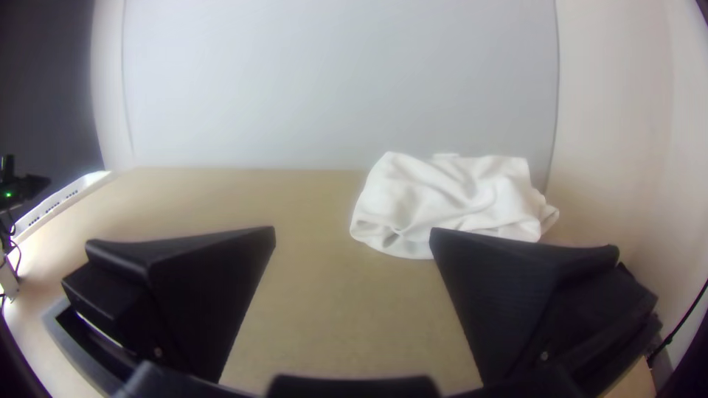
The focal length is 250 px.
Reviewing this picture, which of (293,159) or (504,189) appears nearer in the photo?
(504,189)

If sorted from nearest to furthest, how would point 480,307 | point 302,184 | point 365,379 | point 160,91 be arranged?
point 480,307, point 365,379, point 302,184, point 160,91

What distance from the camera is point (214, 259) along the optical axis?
0.198 feet

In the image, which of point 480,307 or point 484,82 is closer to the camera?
point 480,307

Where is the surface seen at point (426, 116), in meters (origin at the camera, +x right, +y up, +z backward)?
(0.206, 0.149, -0.697)

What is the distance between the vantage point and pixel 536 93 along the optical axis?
61.2cm

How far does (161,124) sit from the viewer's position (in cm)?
82.0

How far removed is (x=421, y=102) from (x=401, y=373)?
65.8 cm

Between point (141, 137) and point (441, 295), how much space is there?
1.278 metres

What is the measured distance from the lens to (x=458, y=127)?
2.275 feet

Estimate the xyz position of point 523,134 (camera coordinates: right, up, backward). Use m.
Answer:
(0.533, 0.108, -0.665)

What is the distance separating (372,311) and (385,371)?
6.8 centimetres

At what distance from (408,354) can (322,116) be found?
667 mm

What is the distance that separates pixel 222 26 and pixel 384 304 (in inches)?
34.57

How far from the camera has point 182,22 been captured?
0.654 meters

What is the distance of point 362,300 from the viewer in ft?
0.762

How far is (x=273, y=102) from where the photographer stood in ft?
2.433

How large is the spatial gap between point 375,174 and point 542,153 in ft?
2.142

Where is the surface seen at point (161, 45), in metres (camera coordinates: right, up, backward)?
(-0.764, 0.488, -0.689)

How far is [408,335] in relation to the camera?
186mm

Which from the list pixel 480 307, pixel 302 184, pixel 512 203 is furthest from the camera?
pixel 302 184

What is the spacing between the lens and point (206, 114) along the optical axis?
0.781 m

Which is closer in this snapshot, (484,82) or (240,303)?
(240,303)
